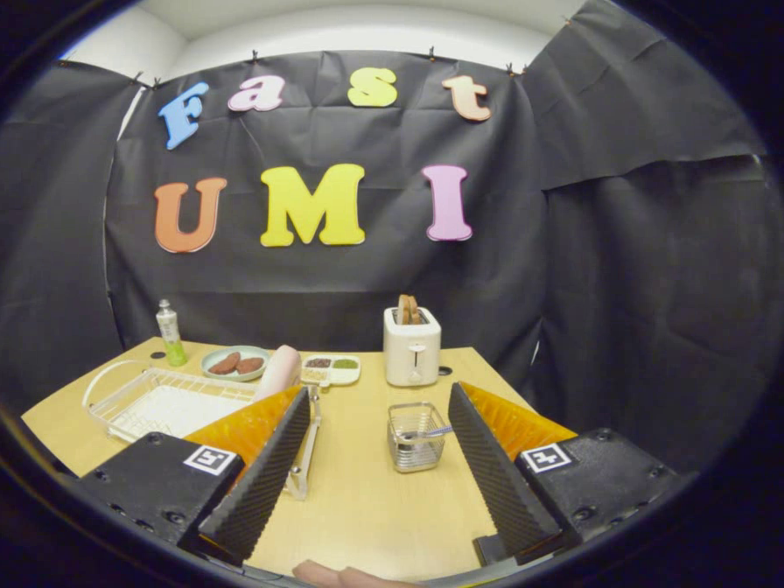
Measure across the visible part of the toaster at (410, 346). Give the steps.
Physical size ≈ 12.5 cm
Edges: (383, 346), (439, 346)
Apparent size = 439 - 383 = 56 px
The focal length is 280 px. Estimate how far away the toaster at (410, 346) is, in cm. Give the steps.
Distance from the camera = focal length × physical size / apparent size = 280 × 12.5 / 56 = 62.5 cm
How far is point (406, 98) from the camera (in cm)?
87.2
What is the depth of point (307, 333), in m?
0.91
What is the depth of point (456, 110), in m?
0.88
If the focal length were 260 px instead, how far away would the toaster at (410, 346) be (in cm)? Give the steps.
Distance from the camera = focal length × physical size / apparent size = 260 × 12.5 / 56 = 58.0 cm
